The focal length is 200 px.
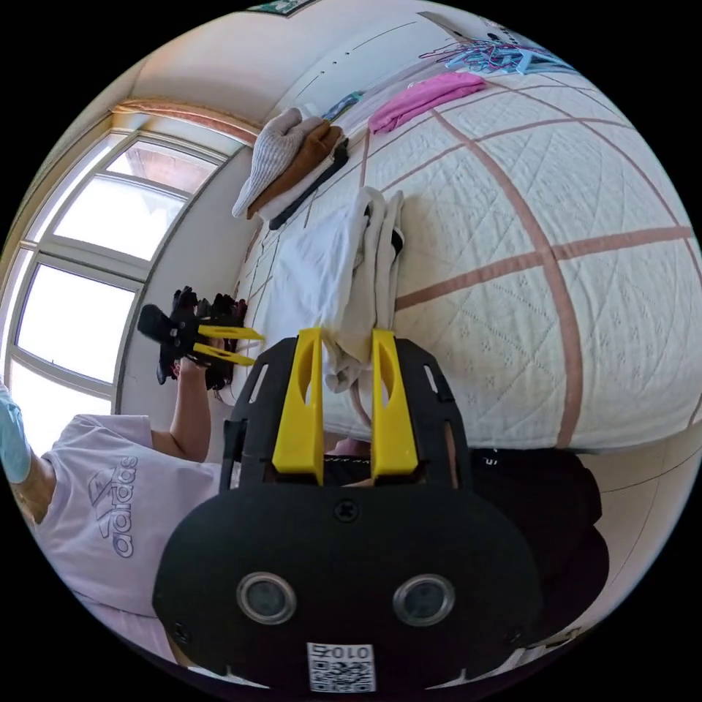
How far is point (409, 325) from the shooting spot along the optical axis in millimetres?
167

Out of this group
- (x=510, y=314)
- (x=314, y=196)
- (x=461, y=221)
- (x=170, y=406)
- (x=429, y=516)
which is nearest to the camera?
(x=429, y=516)

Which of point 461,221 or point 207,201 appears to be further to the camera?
point 207,201

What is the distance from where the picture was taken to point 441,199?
15.7 centimetres

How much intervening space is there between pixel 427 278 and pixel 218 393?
937mm

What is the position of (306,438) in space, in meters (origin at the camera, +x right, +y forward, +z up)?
(-0.015, 0.067, -0.027)

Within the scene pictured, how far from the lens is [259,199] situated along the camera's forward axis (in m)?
0.480

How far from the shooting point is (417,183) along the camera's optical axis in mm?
186

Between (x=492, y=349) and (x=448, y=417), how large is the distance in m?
0.079

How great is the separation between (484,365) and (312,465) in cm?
12.5

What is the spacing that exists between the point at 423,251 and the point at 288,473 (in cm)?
19.5

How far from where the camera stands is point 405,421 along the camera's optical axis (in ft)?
0.237

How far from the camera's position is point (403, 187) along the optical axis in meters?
0.203

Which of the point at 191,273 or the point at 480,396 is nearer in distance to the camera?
the point at 480,396

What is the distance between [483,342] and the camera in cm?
12.3

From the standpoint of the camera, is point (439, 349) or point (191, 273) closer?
point (439, 349)

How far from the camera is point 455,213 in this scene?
14.4cm

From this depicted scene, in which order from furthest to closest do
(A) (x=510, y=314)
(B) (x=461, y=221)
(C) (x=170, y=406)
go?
(C) (x=170, y=406), (B) (x=461, y=221), (A) (x=510, y=314)

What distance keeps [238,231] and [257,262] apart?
674 mm

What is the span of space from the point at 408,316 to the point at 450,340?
4.4cm

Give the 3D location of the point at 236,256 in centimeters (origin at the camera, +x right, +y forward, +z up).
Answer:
(-70.9, 107.3, 64.5)

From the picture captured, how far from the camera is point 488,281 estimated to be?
0.121m

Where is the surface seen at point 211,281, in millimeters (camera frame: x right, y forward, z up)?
(-802, 981, 450)
